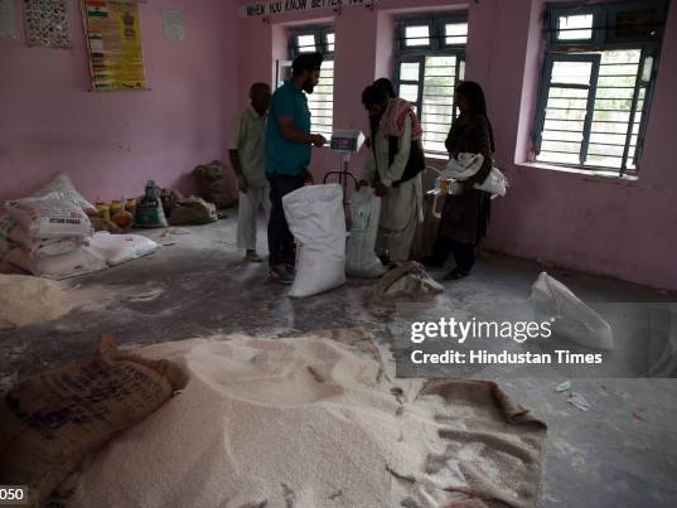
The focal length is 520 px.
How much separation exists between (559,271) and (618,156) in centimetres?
100

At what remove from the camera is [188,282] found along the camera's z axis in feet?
12.6

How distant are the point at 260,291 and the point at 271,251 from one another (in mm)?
389

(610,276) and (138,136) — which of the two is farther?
(138,136)

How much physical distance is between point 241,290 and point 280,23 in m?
3.74

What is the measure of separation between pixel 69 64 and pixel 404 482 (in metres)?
5.05

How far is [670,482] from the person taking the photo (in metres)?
1.95

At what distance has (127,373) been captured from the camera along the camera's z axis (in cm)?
198

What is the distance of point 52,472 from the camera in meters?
1.65

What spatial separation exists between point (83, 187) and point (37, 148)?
58 cm

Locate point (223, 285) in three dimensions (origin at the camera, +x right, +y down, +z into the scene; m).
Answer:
(-0.85, 0.23, 3.82)

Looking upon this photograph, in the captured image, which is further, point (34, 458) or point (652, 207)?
point (652, 207)

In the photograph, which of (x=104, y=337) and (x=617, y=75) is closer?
(x=104, y=337)

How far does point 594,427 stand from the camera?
2.27 meters

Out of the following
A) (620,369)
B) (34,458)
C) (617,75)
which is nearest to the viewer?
(34,458)

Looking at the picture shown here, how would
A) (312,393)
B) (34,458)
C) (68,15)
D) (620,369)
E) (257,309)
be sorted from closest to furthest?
(34,458) → (312,393) → (620,369) → (257,309) → (68,15)

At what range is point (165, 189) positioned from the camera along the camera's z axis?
236 inches

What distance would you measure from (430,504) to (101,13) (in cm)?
537

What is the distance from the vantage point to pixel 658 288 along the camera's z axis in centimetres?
391

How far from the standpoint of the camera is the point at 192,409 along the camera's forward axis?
187 cm

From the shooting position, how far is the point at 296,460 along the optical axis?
174 cm

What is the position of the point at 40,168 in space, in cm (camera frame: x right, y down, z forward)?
(-291, -84, 500)

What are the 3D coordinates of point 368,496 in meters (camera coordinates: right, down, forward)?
(0.10, 0.78, 1.68)
